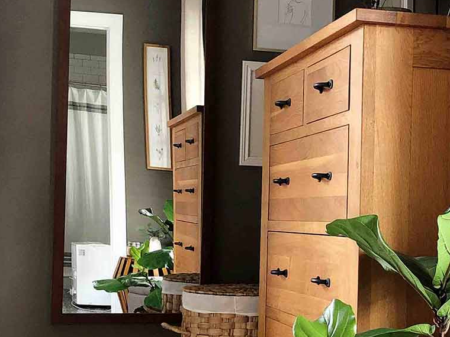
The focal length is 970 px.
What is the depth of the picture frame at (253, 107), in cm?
344.9
